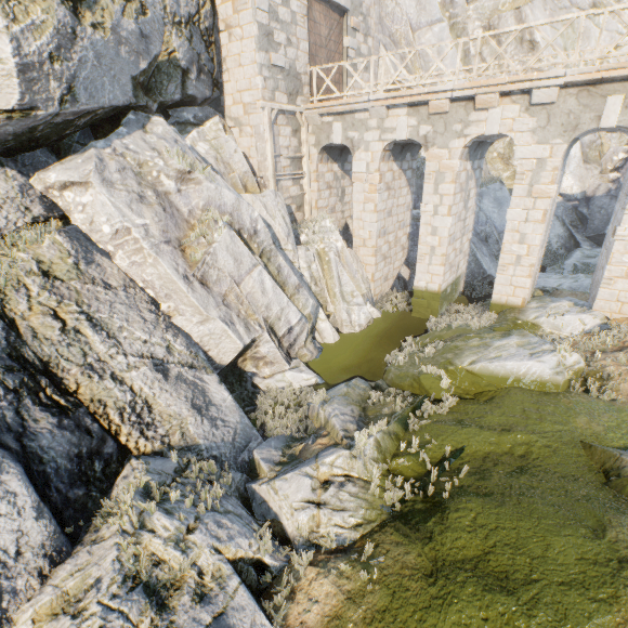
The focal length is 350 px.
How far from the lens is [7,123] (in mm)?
7168

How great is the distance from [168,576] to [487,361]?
26.8ft

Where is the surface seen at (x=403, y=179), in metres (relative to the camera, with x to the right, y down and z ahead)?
(4.07, -6.09, 15.86)

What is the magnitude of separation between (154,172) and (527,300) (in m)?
13.4

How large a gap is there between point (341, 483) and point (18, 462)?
528 centimetres

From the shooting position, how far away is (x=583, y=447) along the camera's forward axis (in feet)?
22.0

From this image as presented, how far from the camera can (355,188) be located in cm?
1465

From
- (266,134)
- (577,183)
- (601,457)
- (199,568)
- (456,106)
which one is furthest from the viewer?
(577,183)

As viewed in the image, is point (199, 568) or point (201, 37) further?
point (201, 37)

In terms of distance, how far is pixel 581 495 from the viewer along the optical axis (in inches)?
222

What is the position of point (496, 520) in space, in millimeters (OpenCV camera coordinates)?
(2968, 3356, 5455)

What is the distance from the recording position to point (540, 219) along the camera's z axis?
36.6ft

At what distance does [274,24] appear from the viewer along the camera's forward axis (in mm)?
12750

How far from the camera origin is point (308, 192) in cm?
1585

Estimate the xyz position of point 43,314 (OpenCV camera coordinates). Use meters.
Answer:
(-5.34, 0.02, 6.97)

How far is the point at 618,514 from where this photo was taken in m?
5.14

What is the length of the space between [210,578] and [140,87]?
12044mm

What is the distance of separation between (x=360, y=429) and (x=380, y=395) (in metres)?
1.79

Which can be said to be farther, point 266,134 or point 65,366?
point 266,134

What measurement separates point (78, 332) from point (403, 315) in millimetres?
11876

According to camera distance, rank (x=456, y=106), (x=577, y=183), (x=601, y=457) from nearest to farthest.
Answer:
(x=601, y=457)
(x=456, y=106)
(x=577, y=183)

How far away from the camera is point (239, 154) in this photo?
13.0 metres

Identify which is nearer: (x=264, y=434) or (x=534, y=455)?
(x=534, y=455)
